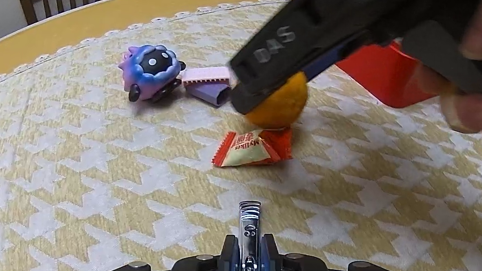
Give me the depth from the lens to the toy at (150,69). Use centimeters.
22.8 centimeters
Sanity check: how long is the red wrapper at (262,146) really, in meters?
0.051 meters
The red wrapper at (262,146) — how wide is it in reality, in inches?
0.9 inches
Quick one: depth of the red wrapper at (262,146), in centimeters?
20.4 centimeters
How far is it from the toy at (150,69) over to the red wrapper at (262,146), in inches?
4.4 inches
